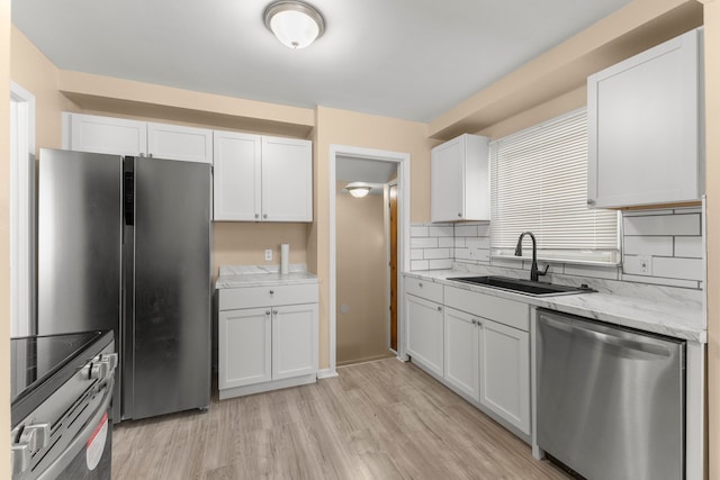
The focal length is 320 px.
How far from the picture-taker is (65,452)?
2.58 ft

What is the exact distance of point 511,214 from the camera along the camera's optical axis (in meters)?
2.82

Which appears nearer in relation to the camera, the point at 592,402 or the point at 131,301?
the point at 592,402

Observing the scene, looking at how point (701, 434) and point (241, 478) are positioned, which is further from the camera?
point (241, 478)

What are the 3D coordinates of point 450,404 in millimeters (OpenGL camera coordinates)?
(685, -1242, -2438)

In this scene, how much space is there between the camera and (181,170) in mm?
2254

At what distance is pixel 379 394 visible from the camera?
2.61 meters

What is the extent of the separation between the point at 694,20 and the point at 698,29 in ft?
0.87

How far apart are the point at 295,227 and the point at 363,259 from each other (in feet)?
6.72

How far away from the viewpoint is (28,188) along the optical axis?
200cm

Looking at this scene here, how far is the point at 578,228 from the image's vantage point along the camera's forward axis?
226 centimetres

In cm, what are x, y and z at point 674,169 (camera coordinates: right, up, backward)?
(144, 32, -147)

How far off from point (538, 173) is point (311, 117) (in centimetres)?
203

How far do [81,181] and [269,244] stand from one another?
152 centimetres

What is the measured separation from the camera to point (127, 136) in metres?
2.49

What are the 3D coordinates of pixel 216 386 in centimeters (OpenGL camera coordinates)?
(-120, -123, -271)

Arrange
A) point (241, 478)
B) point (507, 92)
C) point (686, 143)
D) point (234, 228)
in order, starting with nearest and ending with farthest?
point (686, 143) → point (241, 478) → point (507, 92) → point (234, 228)

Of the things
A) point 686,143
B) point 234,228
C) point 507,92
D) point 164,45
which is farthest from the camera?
point 234,228

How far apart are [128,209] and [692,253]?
3282 millimetres

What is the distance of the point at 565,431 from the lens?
1657 mm

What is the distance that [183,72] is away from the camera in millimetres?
2357

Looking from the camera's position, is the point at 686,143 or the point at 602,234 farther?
the point at 602,234

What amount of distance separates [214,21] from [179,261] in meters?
1.50
